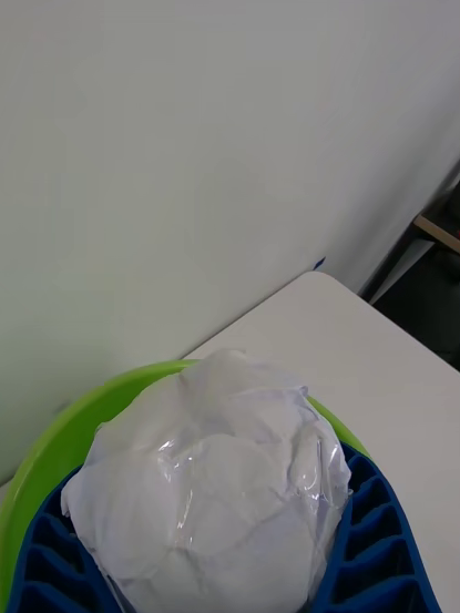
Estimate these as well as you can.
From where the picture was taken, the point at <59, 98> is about 185 millimetres away.
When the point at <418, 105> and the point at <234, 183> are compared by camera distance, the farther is the point at <418, 105>.
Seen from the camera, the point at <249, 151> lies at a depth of 325 millimetres.
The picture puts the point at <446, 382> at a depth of 580 millimetres.
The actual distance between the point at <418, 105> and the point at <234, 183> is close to 368 millimetres.
